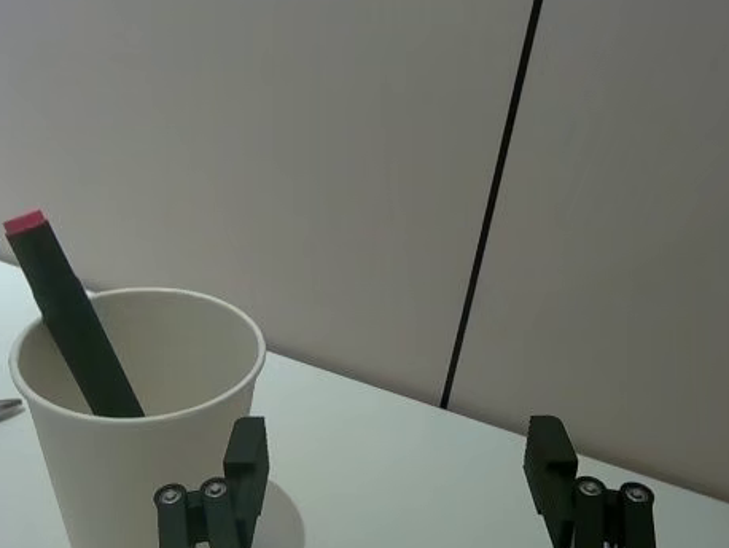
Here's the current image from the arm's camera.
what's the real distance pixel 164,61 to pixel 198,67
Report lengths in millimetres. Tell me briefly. Approximately 24 millimeters.
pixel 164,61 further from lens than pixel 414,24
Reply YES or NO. YES
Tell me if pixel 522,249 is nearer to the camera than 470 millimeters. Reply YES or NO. YES
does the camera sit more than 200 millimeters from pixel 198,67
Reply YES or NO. YES
